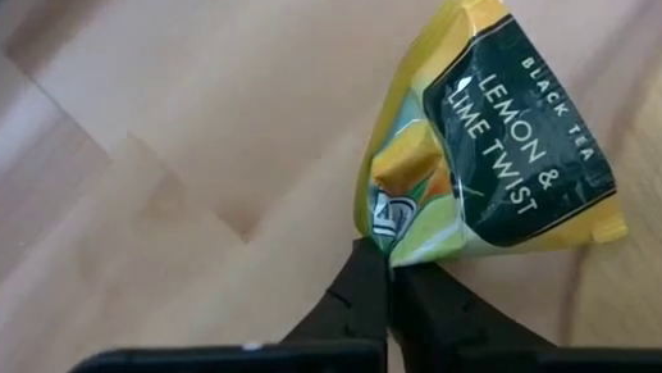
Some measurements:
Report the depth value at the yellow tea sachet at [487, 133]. Approx. 7.9 cm.
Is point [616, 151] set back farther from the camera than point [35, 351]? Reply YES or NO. NO.
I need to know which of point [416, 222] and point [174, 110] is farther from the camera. Point [174, 110].
